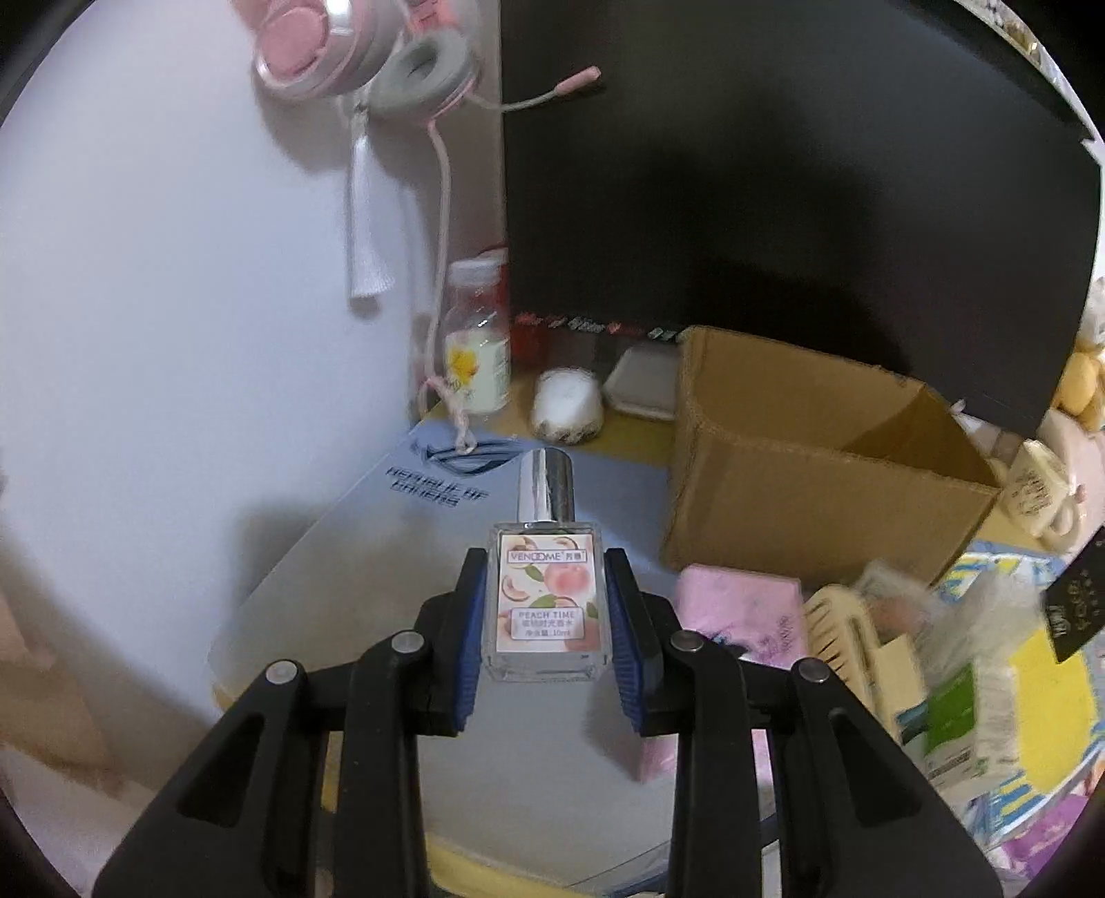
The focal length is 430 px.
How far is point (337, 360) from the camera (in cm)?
31.8
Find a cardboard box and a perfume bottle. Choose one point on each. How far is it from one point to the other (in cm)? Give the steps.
Cardboard box: pixel (811, 465), depth ≈ 17.5 cm
Perfume bottle: pixel (546, 619), depth ≈ 9.9 cm
Difference in the image plane ≈ 13.1 cm
Depth difference = 17.5 − 9.9 = 7.6 cm
Total distance = √(difference in the image plane² + depth difference²) = √(13.1² + 7.6²) = 15.1 cm
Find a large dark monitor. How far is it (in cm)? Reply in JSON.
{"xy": [861, 179], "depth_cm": 19.4}
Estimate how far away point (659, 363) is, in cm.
36.9
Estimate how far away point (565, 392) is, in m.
0.373
